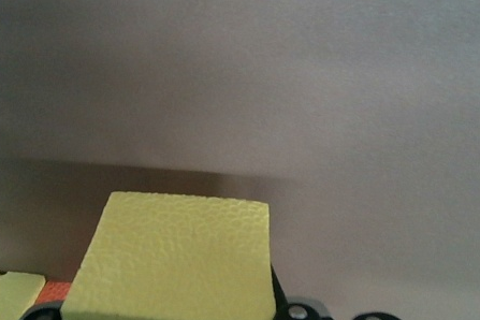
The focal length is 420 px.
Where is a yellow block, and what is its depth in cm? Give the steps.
Pixel: (170, 296)
Edge pixels: (72, 284), (271, 284)
Size in pixels = 271 - 72 = 199 px
True size ~ 5.6 cm
Distance from the camera = focal length * true size / size in pixels = 420 * 5.6 / 199 = 11.8 cm
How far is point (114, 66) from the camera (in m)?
0.169
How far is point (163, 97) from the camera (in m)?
0.172
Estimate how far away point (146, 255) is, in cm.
12.5
